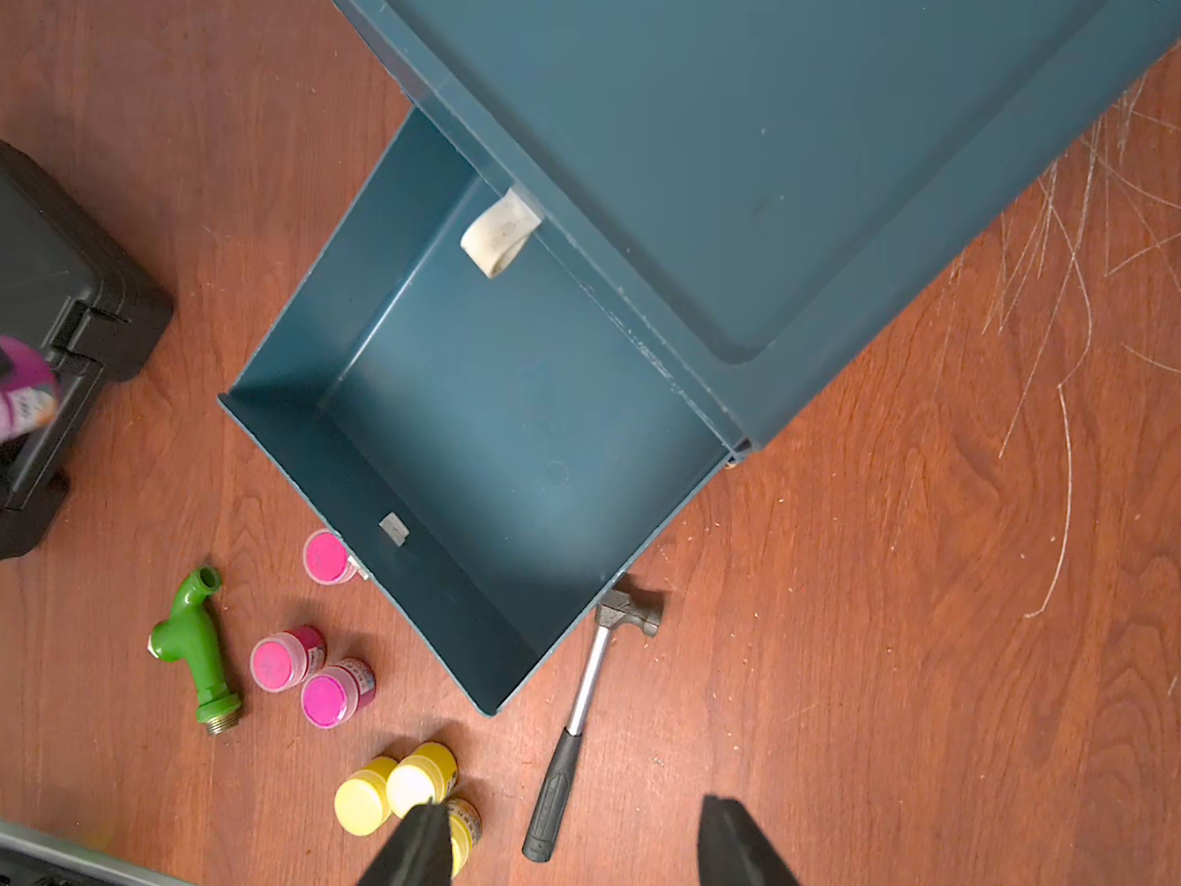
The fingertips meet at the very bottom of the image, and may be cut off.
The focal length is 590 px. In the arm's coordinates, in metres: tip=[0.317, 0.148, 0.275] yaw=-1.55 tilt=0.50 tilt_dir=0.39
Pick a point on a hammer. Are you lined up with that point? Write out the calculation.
Hammer: at (622, 611)
Spot straight below the gripper: (667, 595)
Gap right in the image ≈ -0.024 m
Gap up in the image ≈ -0.007 m
Image right, in the arm's axes = (cos(yaw), sin(yaw)) = (cos(-1.55), sin(-1.55)) = (0.021, -1.000)
Image up, in the arm's axes = (-sin(yaw), cos(yaw)) = (1.000, 0.021)
Move = gap right * image right + gap up * image up = -0.024 * (0.021, -1.000) + (-0.007) * (1.000, 0.021) = (-0.008, 0.024) m
Goal = tip + move = (0.317, 0.148) + (-0.008, 0.024) = (0.309, 0.172) m
Length of the move = sqrt((-0.008)^2 + 0.024^2) = 0.025 m
Lined up (within 0.02 m)? 0.025 >= 0.02, so no
